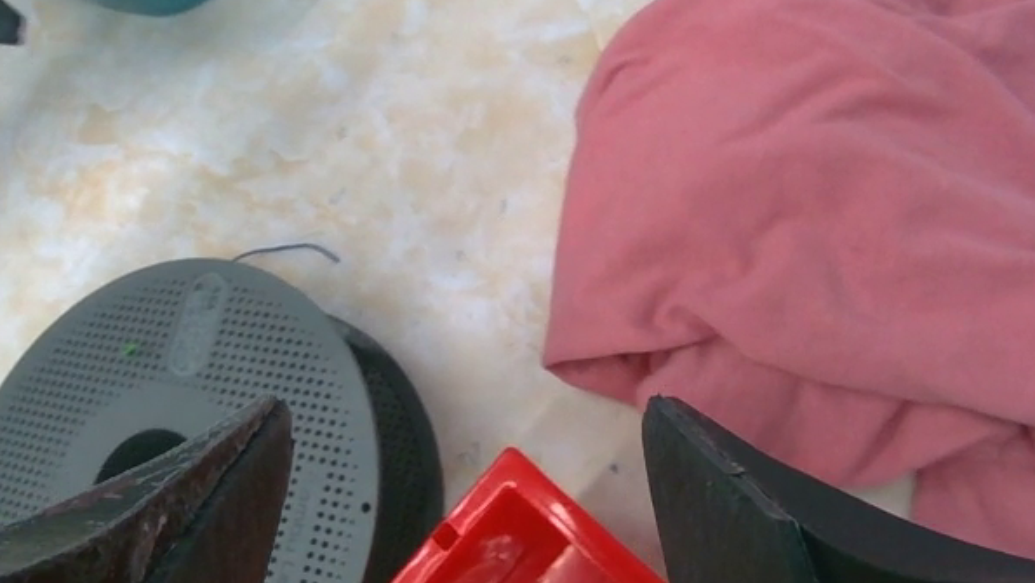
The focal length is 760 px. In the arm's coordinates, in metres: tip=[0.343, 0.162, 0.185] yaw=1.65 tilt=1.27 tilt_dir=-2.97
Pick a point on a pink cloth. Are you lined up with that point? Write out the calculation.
Pink cloth: pixel (893, 247)
Where the gripper would land if it went straight down: (558, 483)
Error right in the image ≈ 0.111 m
Error up in the image ≈ 0.073 m
Image right, in the arm's axes = (cos(yaw), sin(yaw)) = (cos(1.65), sin(1.65)) = (-0.079, 0.997)
Image up, in the arm's axes = (-sin(yaw), cos(yaw)) = (-0.997, -0.079)
Move = error right × image right + error up × image up = 0.111 × (-0.079, 0.997) + 0.073 × (-0.997, -0.079) = (-0.082, 0.105) m
Target = tip + move = (0.343, 0.162) + (-0.082, 0.105) = (0.261, 0.267) m
Length of the move = √((-0.082)² + 0.105²) = 0.133 m
Lined up (within 0.02 m)? 0.133 ≥ 0.02, so no
